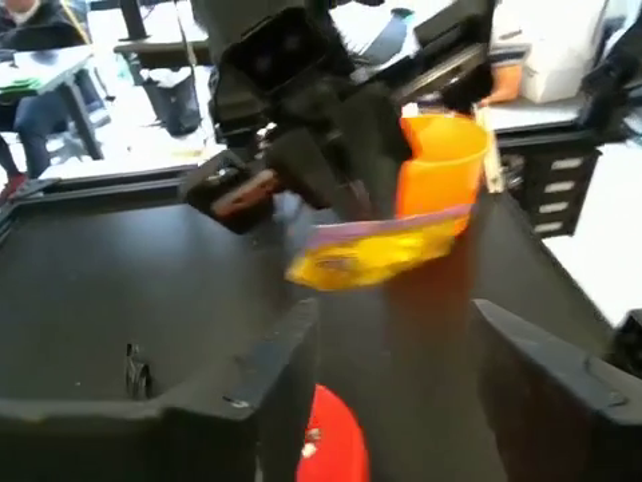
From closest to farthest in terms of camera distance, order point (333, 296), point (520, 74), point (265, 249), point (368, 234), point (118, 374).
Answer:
point (368, 234) < point (118, 374) < point (333, 296) < point (265, 249) < point (520, 74)

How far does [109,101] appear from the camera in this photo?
2461 millimetres

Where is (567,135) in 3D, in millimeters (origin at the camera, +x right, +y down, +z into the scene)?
(414, -176, 704)

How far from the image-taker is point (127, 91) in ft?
9.670

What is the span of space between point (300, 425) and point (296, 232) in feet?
1.662

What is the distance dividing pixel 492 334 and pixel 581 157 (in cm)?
76.3

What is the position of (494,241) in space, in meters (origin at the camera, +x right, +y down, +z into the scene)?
(0.217, 0.001, 0.530)

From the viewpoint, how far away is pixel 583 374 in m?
0.064

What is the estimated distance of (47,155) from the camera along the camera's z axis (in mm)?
2255

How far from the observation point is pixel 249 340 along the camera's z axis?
441 millimetres

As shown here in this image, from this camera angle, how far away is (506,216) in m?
0.570

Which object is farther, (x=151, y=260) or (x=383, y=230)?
(x=151, y=260)

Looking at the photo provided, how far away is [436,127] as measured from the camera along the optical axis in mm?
565

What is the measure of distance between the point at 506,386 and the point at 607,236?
6.879 feet

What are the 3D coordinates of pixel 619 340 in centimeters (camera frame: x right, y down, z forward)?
(26.5, 8.8, 36.7)

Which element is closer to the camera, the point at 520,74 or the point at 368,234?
the point at 368,234

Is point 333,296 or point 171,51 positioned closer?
point 333,296

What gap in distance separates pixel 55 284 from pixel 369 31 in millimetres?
933

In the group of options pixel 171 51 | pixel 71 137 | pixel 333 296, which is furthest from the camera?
pixel 71 137

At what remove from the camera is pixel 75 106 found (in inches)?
79.86

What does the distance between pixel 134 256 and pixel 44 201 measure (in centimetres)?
23.6

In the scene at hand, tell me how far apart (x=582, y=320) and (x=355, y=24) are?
994 mm

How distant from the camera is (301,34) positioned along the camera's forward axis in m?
0.212
